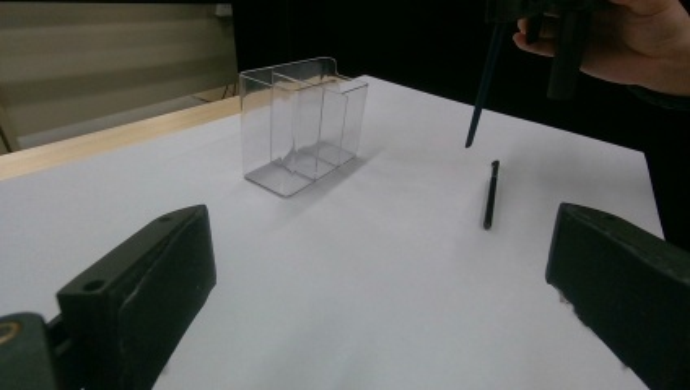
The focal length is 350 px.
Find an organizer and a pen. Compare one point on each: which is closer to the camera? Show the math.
Organizer: at (303, 101), depth: about 29.0 cm
Pen: at (495, 164), depth: about 42.6 cm
Comparison: 29.0 < 42.6
Closer: organizer
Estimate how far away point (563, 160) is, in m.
0.479
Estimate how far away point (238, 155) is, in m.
0.382
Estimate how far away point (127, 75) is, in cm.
137.1
